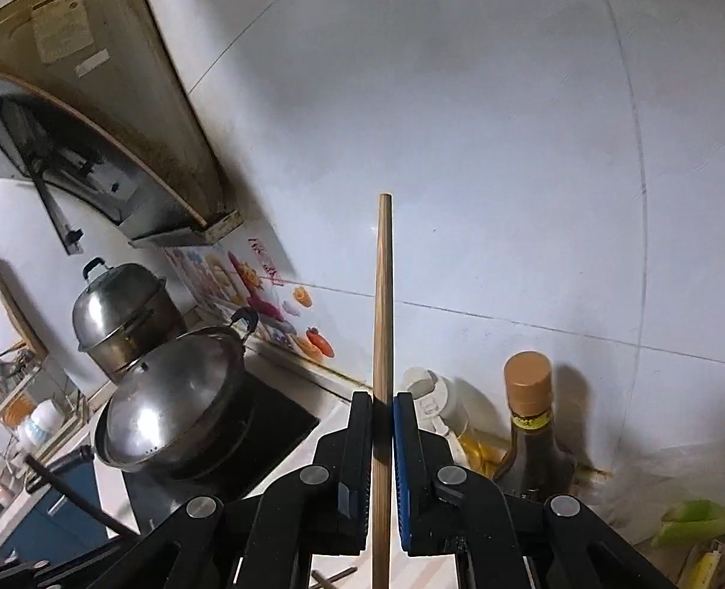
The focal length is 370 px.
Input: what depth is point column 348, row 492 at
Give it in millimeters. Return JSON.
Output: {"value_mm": 73}
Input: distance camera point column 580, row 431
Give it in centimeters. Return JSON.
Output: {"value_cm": 28.3}
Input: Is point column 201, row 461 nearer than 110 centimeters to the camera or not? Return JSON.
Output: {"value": true}
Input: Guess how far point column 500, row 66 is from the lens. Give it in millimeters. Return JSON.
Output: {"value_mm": 160}
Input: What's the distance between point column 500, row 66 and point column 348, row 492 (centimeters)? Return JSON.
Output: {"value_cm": 20.2}
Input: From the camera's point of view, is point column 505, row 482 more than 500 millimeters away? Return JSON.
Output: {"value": false}
